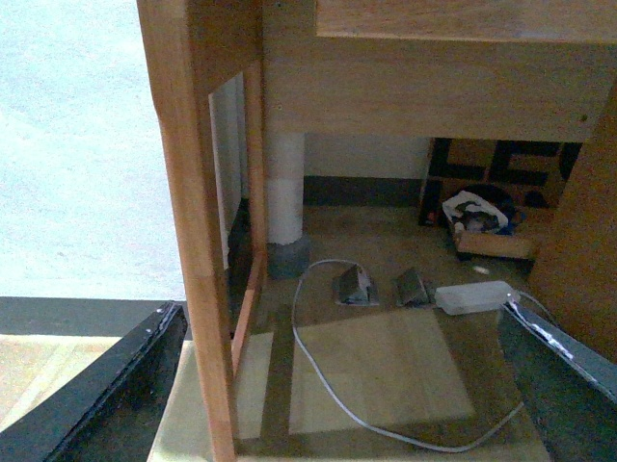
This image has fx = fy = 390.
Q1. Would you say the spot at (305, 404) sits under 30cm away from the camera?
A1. No.

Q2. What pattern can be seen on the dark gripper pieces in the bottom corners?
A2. They have fine parallel lines or ridges running along them.

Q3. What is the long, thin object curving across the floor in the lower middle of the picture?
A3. It is a cable lying loosely on the floor.

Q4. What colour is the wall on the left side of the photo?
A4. White

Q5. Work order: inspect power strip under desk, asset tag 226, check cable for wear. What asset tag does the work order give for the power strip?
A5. Asset tag 226

